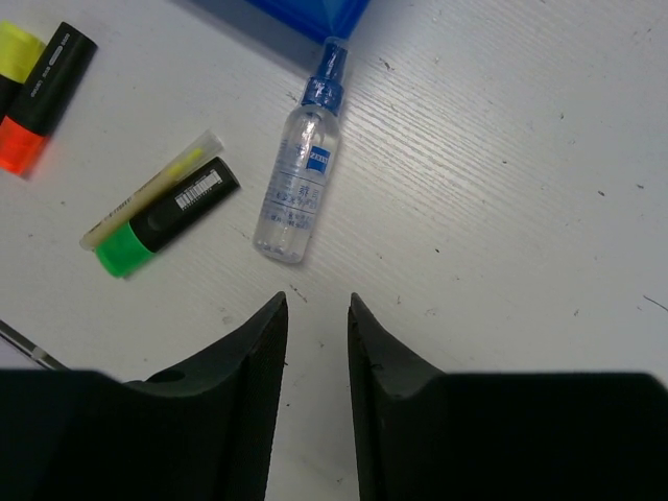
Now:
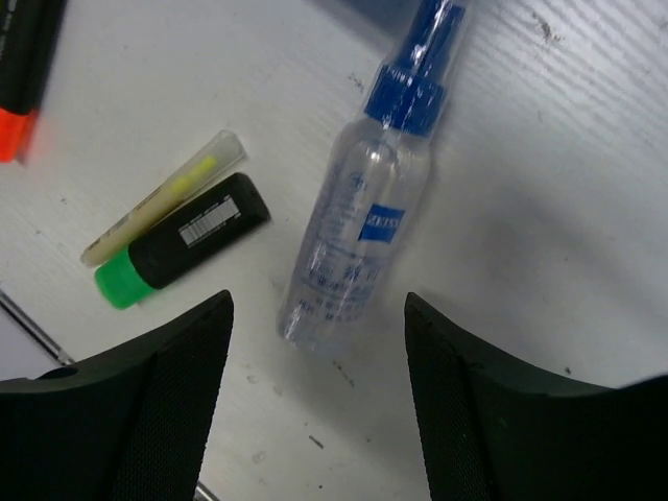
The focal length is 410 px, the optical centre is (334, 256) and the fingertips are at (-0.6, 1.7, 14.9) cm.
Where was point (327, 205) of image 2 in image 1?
[284, 154]
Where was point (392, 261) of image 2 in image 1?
[325, 192]
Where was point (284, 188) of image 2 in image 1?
[249, 166]
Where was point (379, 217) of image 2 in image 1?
[316, 154]
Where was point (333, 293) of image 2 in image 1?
[292, 205]
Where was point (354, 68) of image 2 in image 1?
[289, 90]
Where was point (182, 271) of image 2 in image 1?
[176, 234]
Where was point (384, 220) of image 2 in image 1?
[319, 157]
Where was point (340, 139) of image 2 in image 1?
[289, 119]
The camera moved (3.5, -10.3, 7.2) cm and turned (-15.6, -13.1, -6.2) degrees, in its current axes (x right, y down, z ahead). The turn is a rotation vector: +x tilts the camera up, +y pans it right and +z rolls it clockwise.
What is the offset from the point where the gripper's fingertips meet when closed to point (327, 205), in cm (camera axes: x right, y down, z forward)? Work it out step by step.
In image 1: (284, 154)
Lens distortion: small
Without the rotation = (284, 154) rotated by (15.6, 13.1, 6.2) degrees = (398, 23)
Parallax in y = 23 - 205 = -182 px
Pixels from centre = 23 - 256 = -233 px
Depth = (focal length * move down - pixels from centre * move ahead) / parallax = (410 * (-10.3) - (-233) * 7.2) / (-182) = (-4223 - (-1677.6)) / (-182) = -2545.4 / (-182) = 14.0 cm
Right of the camera = (x - centre x) * depth / focal length = (327 - 334) * 14.0 / 410 = -0.2 cm
Down from the camera = (y - centre y) * depth / focal length = (205 - 256) * 14.0 / 410 = -1.7 cm
Offset = (right, down, depth) - fingertips = (-0.2, -1.7, 14.0) - (-0.6, 1.7, 14.9) = (0.4, -3.4, -0.9) cm
Would closing now pinch that exact spot? no
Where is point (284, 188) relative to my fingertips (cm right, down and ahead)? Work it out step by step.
In image 1: (249, 166)
Lens distortion: small
Without the rotation = (249, 166) rotated by (15.6, 13.1, 6.2) degrees = (358, 37)
Parallax in y = 37 - 188 = -151 px
Pixels from centre = 37 - 256 = -219 px
Depth = (focal length * move down - pixels from centre * move ahead) / parallax = (410 * (-10.3) - (-219) * 7.2) / (-151) = (-4223 - (-1576.8)) / (-151) = -2646.2 / (-151) = 17.5 cm
Right of the camera = (x - centre x) * depth / focal length = (284 - 334) * 17.5 / 410 = -2.1 cm
Down from the camera = (y - centre y) * depth / focal length = (188 - 256) * 17.5 / 410 = -2.9 cm
Offset = (right, down, depth) - fingertips = (-2.1, -2.9, 17.5) - (-0.6, 1.7, 14.9) = (-1.5, -4.6, 2.6) cm
Would closing now pinch that exact spot? no
